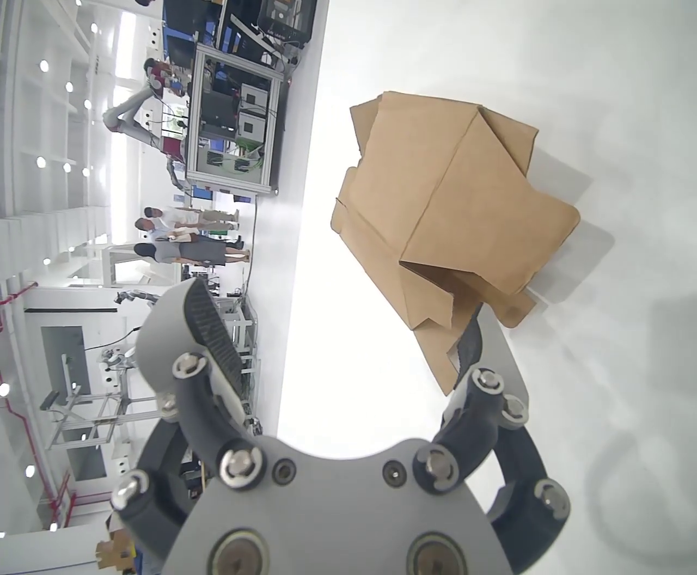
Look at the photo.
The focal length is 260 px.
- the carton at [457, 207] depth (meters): 0.12
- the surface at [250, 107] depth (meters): 2.53
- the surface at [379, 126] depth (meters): 0.16
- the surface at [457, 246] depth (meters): 0.13
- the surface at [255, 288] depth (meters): 3.78
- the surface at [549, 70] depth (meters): 0.13
